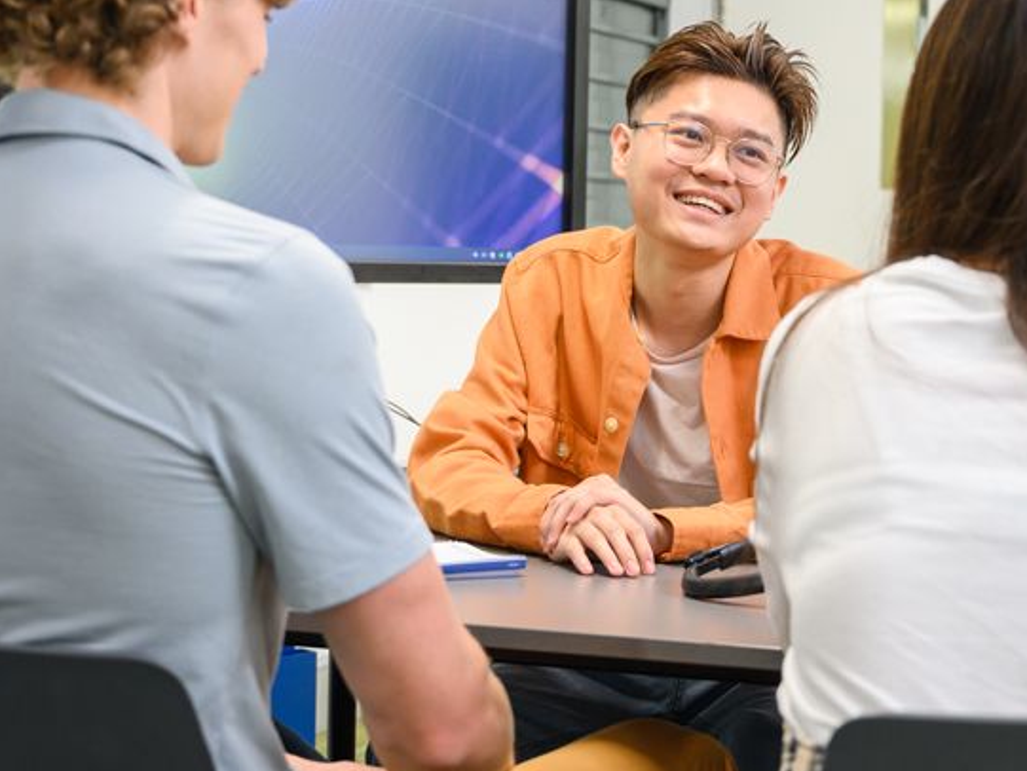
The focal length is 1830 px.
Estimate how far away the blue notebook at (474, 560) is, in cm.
195.1
